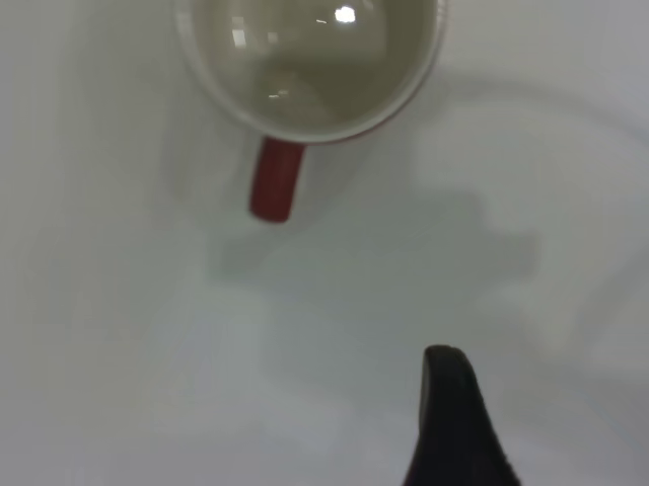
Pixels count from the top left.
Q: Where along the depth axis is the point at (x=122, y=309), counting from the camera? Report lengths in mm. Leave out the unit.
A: 278
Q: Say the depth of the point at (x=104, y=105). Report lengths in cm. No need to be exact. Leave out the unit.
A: 25
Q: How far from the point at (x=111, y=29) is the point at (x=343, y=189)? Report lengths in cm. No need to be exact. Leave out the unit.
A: 11
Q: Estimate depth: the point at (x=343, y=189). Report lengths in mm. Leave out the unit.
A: 262
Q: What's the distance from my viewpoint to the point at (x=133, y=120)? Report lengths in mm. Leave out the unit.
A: 255
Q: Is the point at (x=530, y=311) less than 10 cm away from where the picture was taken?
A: nope
